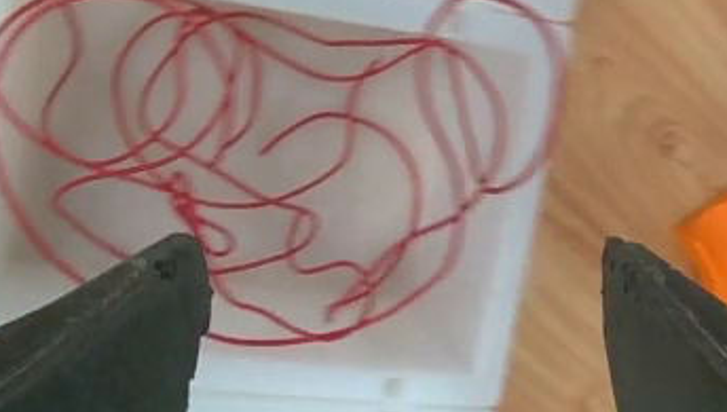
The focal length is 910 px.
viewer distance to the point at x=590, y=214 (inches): 14.3
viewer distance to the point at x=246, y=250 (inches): 13.3
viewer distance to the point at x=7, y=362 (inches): 3.8
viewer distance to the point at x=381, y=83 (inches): 13.1
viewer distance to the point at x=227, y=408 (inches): 10.5
